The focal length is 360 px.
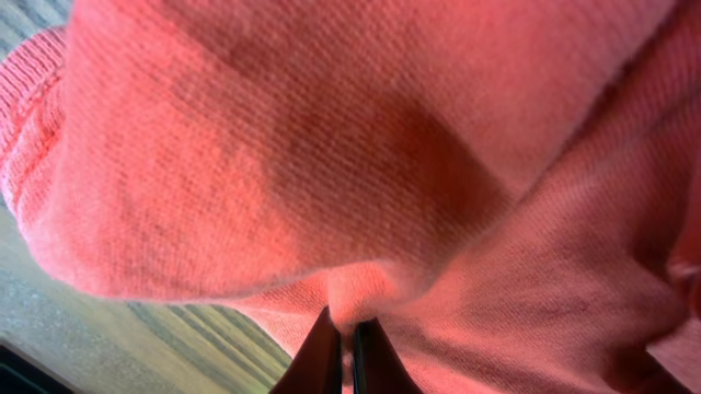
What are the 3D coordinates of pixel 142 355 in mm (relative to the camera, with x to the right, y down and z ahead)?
(-86, 65, 145)

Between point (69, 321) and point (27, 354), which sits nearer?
point (69, 321)

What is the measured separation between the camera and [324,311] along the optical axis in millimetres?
91

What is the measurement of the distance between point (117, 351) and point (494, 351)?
0.15 metres

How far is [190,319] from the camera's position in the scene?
122 millimetres

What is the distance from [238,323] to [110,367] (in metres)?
0.09

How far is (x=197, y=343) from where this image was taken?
128mm

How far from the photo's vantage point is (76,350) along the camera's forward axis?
160 millimetres

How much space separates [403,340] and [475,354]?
0.02m

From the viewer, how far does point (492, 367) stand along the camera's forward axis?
3.63 inches

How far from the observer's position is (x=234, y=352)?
12.5 cm

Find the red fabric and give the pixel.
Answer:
(362, 143)

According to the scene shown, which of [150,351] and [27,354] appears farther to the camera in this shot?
[27,354]

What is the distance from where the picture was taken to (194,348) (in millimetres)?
131

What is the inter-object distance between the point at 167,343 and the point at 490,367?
4.55 inches

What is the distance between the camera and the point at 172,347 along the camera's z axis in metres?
0.14

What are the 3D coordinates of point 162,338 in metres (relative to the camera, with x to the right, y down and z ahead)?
(-0.072, 0.054, 0.134)
